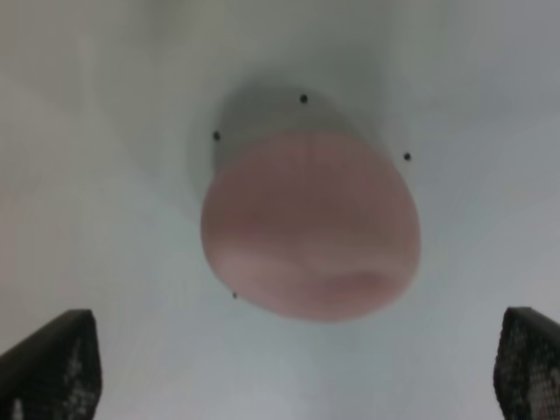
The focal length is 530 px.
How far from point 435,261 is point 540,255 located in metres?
0.038

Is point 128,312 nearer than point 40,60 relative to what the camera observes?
No

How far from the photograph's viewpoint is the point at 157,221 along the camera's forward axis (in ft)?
0.666

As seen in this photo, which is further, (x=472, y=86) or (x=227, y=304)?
(x=227, y=304)

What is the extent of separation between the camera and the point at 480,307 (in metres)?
0.209

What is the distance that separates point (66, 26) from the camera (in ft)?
0.602

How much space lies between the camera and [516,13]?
17.7 centimetres

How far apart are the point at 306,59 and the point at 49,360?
13.0 centimetres

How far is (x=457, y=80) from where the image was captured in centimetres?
18.4

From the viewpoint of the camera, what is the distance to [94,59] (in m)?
0.186

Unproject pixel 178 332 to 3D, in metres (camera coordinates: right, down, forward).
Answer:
(-0.042, 0.049, 0.217)

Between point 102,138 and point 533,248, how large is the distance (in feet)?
0.537

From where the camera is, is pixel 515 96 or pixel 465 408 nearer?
pixel 515 96

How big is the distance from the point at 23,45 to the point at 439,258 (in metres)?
0.168

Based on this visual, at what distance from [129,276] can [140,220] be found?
0.079 feet

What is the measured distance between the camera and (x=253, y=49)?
0.183m

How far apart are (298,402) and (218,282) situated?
64mm

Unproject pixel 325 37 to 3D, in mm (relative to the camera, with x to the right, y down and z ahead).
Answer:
(15, -59, 181)

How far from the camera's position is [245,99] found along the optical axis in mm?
188

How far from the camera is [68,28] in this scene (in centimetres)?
18.4

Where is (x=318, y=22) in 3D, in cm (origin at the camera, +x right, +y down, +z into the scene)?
(1.2, -6.3, 18.0)
